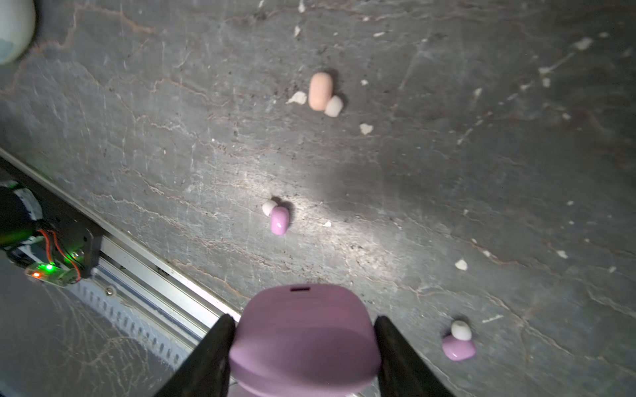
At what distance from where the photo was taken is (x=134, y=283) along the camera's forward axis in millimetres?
255

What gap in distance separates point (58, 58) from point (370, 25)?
27.5cm

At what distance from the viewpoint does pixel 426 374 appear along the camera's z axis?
0.208 feet

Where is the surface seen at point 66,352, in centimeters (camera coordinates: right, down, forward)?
(-35.1, 21.2, 32.7)

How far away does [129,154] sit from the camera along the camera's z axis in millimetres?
211

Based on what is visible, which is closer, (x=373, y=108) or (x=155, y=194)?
(x=373, y=108)

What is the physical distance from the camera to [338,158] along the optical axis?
16.2 centimetres

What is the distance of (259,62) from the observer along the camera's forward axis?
0.16 metres

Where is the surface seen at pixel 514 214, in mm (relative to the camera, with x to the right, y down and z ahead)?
(134, 9, 142)

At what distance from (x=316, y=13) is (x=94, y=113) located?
219 mm

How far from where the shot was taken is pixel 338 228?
17.5 centimetres

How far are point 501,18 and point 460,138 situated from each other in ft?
0.20

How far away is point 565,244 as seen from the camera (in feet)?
0.46

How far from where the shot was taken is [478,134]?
13.7 centimetres

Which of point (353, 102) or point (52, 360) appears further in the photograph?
point (52, 360)

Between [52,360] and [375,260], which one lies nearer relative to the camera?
[375,260]

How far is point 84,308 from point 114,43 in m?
0.30

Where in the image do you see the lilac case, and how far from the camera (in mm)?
[302, 340], 82 mm
